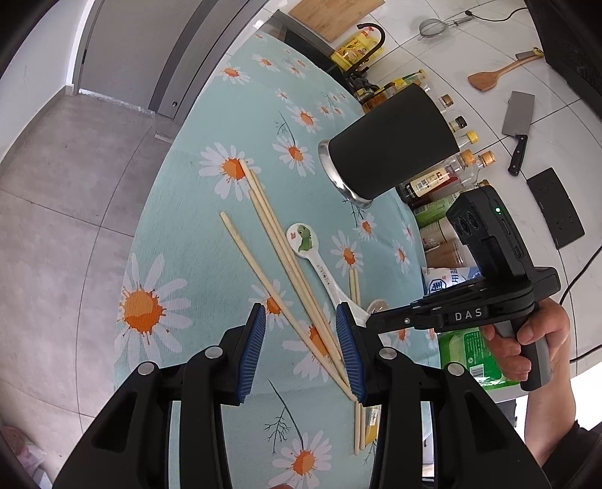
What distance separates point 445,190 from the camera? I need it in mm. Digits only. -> 450
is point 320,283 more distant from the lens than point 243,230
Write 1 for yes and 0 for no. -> 1
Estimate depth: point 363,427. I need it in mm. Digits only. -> 166
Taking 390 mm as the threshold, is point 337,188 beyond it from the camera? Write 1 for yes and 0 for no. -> 0
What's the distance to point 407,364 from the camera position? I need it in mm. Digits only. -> 69
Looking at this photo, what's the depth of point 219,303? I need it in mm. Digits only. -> 136
